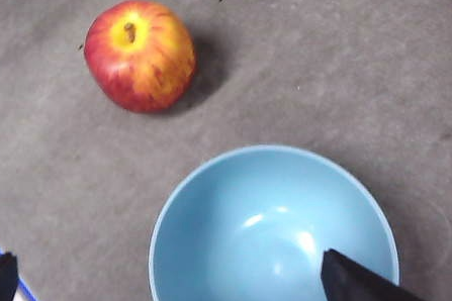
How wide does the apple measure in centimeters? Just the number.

6.9

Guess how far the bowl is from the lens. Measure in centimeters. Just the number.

27.7

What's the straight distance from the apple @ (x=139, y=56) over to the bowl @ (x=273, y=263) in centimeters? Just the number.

15.5

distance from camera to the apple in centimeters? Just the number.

29.6

